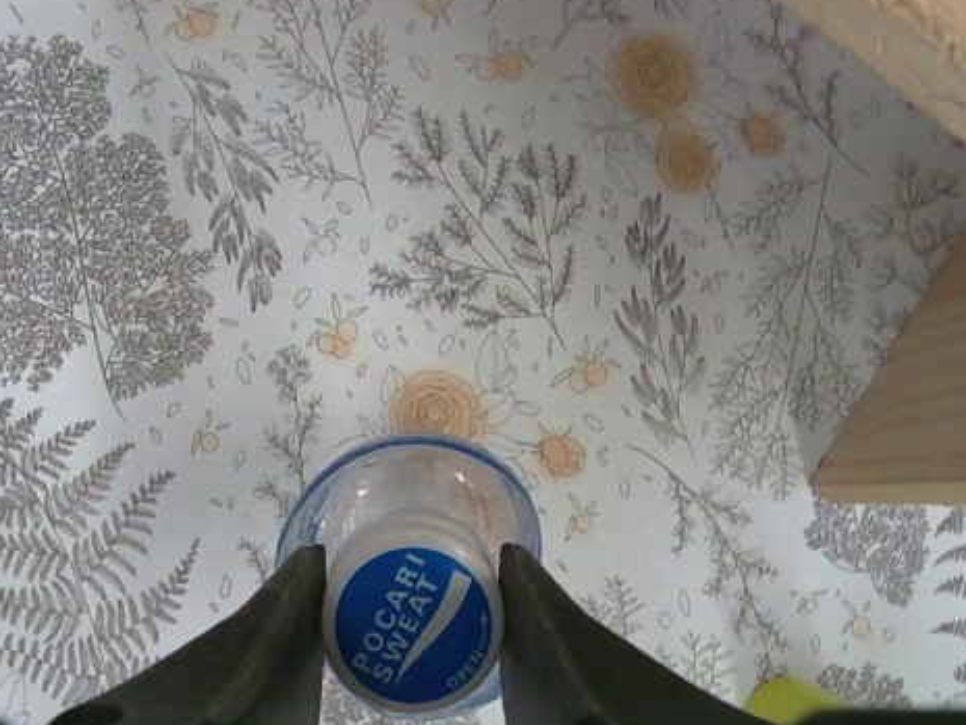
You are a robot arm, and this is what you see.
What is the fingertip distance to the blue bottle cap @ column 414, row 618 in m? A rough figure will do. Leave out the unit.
0.02

